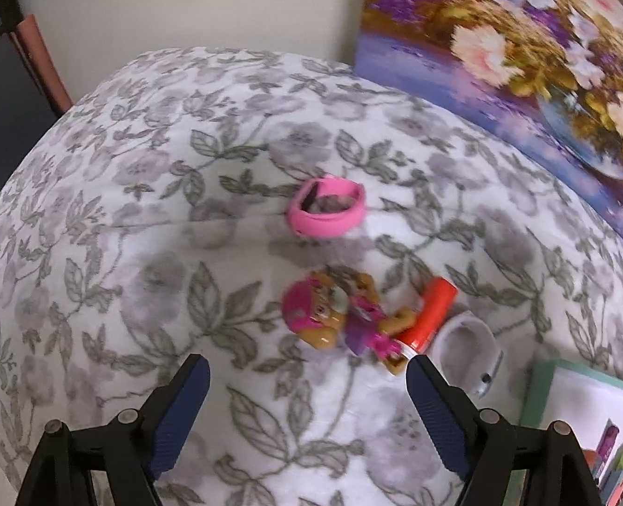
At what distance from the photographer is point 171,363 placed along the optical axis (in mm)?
169

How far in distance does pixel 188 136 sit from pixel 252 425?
28.1cm

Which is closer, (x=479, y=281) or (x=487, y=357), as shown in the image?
(x=487, y=357)

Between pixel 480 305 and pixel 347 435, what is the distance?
5.32 inches

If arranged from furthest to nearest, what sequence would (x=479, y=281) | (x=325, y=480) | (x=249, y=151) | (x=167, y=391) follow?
(x=249, y=151), (x=479, y=281), (x=325, y=480), (x=167, y=391)

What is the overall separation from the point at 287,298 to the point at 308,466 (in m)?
0.108

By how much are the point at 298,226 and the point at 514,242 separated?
0.182 meters

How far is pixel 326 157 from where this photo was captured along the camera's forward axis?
0.825ft

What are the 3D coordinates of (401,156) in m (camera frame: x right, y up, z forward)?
(0.085, 0.093, 0.253)

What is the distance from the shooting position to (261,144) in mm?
261

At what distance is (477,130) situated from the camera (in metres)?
0.282

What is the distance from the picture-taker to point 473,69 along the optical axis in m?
0.241

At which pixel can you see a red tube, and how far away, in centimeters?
[429, 320], 16.1 centimeters

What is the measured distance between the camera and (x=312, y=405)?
0.160 metres

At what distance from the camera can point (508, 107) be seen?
0.246 metres

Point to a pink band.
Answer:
[326,206]

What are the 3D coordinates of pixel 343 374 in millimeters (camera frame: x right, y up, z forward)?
(21, -76, 169)

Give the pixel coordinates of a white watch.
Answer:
[470, 355]

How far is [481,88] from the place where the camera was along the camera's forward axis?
25.1cm

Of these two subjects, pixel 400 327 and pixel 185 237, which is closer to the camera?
pixel 400 327
